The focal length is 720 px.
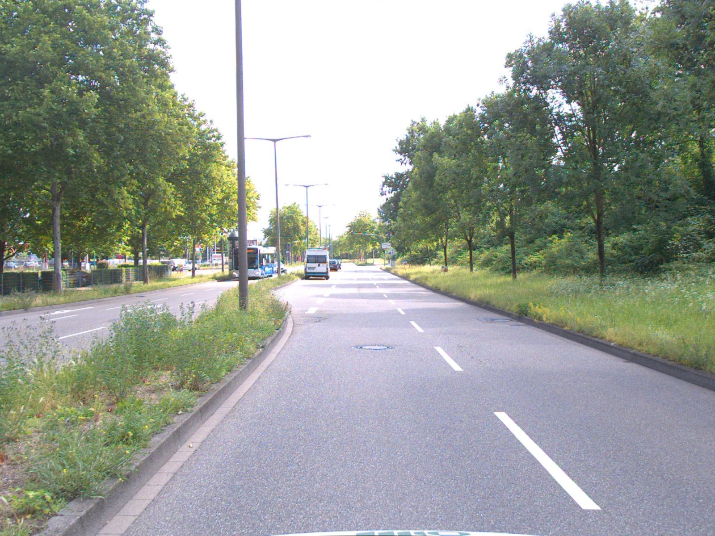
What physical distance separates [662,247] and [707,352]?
2022 cm

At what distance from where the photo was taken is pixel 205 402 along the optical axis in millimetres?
7415

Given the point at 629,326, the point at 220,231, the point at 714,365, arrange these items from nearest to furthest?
the point at 714,365 → the point at 629,326 → the point at 220,231

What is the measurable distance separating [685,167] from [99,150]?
28.6 metres

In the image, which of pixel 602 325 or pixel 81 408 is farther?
pixel 602 325

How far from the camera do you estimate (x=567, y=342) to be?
14.5 metres

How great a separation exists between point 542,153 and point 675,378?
1624 centimetres

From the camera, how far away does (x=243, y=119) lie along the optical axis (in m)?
18.7

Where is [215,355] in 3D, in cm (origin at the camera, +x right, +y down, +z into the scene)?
(-174, 103, 889)

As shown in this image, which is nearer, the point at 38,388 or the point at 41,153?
the point at 38,388

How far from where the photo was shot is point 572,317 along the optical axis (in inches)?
649

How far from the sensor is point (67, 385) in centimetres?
637

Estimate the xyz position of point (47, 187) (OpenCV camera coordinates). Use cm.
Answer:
(-1569, -387, 3689)

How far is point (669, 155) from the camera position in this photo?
33.0m

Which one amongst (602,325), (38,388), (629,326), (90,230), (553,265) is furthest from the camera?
(90,230)

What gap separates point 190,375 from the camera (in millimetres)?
8645

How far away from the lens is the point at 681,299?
1729 cm

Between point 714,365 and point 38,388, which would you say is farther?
point 714,365

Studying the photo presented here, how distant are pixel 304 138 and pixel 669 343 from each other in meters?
44.1

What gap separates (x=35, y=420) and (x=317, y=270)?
185ft

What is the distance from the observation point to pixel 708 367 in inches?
380

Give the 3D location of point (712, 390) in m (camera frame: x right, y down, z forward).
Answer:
(4.50, 1.48, 9.04)

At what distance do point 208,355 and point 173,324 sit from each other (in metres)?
1.46
